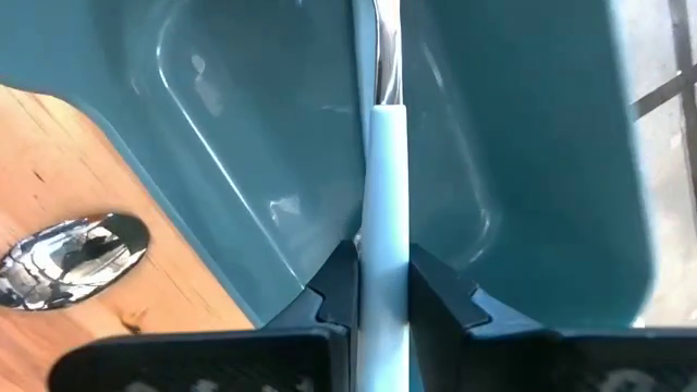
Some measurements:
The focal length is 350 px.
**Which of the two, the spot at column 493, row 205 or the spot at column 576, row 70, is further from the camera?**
the spot at column 493, row 205

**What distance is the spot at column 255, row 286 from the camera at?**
6.8 in

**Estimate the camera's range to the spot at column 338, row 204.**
6.7 in

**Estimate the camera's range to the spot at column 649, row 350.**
1.4 in

